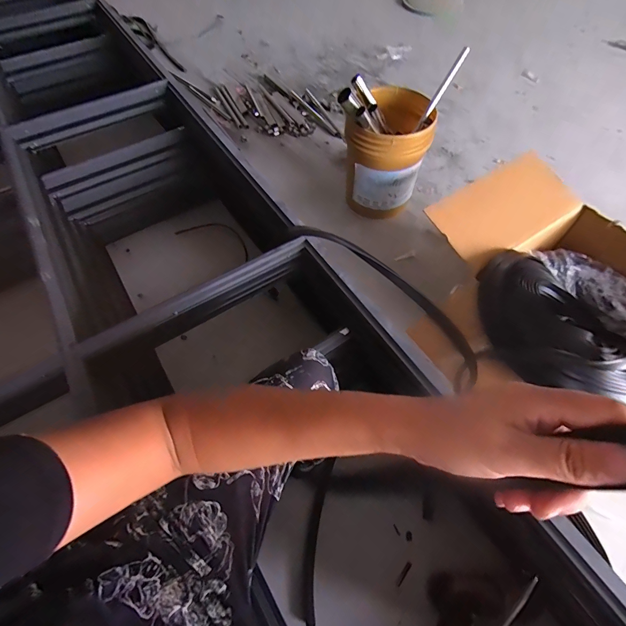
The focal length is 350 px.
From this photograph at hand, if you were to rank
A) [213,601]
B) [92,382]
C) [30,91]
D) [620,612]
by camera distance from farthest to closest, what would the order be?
[30,91] → [92,382] → [620,612] → [213,601]

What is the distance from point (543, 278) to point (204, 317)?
0.886 m

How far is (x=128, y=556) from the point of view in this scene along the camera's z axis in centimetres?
39.8

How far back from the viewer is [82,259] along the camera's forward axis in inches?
38.19

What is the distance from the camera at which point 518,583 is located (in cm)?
73.3

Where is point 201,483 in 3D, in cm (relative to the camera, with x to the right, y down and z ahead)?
(-14.1, 21.6, 43.8)

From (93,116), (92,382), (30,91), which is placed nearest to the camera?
(92,382)

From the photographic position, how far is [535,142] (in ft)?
5.540

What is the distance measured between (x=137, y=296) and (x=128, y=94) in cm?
75.3

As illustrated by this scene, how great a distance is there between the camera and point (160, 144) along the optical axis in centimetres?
129.1

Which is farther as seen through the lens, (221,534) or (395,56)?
(395,56)

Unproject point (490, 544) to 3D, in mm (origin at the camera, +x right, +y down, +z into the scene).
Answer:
(407, 533, 796)

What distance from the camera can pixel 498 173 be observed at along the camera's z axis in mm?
1069

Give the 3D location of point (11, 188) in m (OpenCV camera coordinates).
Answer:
(-0.965, -0.400, 1.109)

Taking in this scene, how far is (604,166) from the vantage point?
1.584 metres

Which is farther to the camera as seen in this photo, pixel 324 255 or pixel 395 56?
pixel 395 56

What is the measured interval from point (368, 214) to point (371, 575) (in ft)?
3.903

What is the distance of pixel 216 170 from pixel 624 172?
1787 millimetres

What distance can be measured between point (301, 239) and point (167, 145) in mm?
843

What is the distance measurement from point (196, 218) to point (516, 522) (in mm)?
1473

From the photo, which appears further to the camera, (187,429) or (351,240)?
(351,240)

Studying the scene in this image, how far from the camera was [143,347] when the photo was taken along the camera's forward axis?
77.1 centimetres

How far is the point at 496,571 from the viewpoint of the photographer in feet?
2.525
